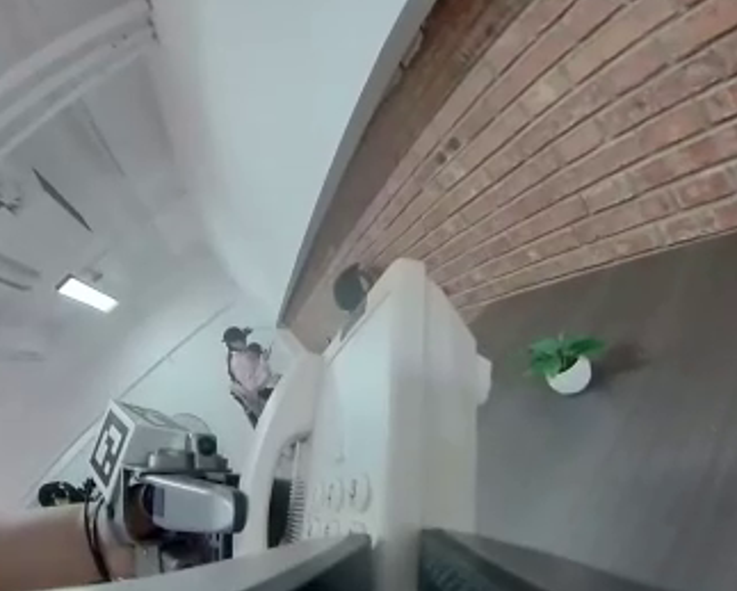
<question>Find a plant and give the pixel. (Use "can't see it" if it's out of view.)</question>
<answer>(x=564, y=363)</answer>
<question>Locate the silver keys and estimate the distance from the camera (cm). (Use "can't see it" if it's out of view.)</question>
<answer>can't see it</answer>
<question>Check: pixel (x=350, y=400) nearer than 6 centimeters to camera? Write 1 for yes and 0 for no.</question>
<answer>0</answer>
